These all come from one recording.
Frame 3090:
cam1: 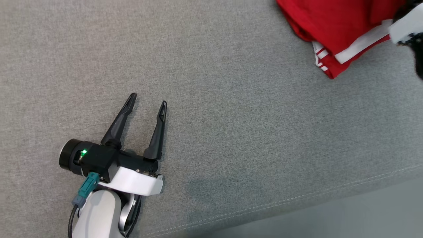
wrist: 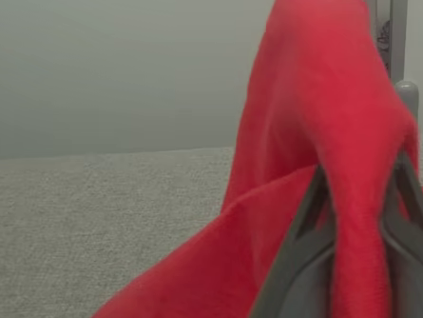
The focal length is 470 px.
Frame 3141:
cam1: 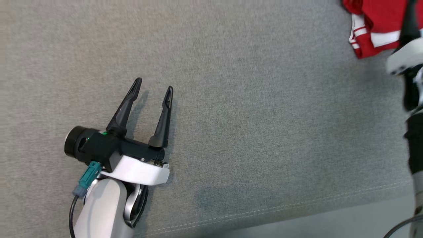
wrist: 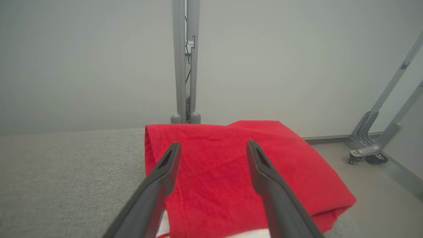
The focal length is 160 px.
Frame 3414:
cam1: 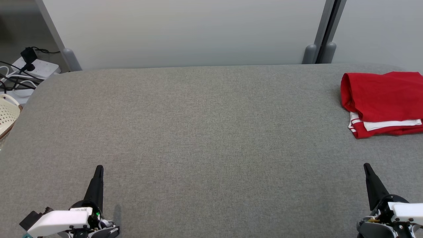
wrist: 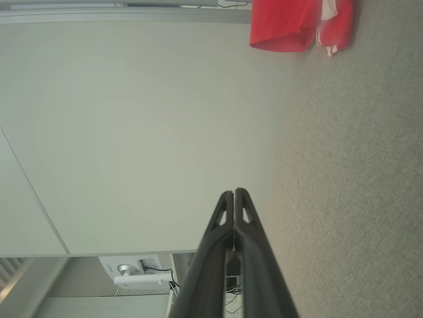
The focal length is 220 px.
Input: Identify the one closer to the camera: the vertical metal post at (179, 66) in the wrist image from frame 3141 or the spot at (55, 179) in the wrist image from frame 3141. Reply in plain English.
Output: The spot at (55, 179) in the wrist image from frame 3141, it seems.
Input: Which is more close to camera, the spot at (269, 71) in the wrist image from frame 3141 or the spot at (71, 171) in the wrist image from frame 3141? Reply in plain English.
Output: Should be the spot at (71, 171) in the wrist image from frame 3141.
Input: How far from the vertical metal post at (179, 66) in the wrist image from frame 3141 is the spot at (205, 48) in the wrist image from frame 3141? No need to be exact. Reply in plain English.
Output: The distance is about 0.10m.
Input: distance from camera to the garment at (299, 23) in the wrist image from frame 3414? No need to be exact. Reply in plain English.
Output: 0.23m, roughly.
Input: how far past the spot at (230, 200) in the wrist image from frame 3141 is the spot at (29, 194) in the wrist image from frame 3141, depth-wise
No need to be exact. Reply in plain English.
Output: I'd say 0.03m.
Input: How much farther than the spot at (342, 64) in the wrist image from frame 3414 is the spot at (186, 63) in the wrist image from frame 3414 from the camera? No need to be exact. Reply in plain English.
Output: Roughly 0.50m.
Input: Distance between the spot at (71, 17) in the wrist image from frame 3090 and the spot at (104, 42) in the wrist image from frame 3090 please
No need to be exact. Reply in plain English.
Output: Around 0.04m.
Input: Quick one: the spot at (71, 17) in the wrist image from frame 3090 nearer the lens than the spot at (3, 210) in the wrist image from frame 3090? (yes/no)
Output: no
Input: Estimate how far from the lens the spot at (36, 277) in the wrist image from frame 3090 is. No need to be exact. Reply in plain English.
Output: About 0.31m from the camera.
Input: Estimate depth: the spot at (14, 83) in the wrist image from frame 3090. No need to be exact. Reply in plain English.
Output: It's 0.70m away.
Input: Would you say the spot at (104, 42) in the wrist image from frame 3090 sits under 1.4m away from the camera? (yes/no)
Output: yes
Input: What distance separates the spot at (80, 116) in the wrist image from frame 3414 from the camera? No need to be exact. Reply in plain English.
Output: 0.77m or so.
